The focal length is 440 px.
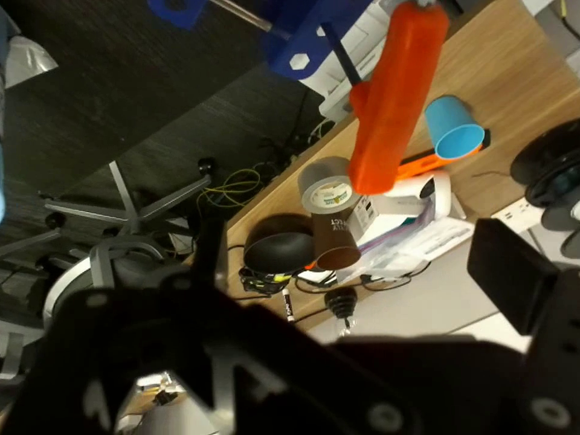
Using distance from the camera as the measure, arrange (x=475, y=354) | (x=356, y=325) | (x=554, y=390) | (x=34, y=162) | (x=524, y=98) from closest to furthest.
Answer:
(x=554, y=390) < (x=475, y=354) < (x=34, y=162) < (x=524, y=98) < (x=356, y=325)

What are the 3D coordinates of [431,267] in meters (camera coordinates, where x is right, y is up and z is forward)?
(0.410, -0.146, 1.295)

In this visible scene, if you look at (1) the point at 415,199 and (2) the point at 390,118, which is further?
(1) the point at 415,199

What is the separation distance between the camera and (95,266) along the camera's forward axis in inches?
52.59

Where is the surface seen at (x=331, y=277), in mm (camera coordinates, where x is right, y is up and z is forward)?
(108, -155, 1147)

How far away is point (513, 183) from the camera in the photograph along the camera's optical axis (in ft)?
3.264

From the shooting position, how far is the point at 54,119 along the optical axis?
341 millimetres

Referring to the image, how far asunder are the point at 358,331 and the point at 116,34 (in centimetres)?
124.0

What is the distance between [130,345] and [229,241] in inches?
34.89

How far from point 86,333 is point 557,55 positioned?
2.703 feet

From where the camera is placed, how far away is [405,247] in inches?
38.48

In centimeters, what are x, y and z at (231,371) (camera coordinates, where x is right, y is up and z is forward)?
(-1.3, -3.4, 9.8)

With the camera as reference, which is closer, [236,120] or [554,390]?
[554,390]

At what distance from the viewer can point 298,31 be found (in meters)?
0.230

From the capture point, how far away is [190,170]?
6.042 feet

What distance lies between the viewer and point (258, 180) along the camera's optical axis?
1938 millimetres

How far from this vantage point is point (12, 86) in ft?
1.018

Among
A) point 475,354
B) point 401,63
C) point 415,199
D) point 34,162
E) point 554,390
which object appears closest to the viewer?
point 554,390

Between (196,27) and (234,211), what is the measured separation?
1.704 metres

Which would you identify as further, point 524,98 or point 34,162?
point 524,98

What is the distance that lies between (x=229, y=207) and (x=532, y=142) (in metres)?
1.341

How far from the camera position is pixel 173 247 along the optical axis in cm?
217.1

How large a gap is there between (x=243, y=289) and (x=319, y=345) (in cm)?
107.4
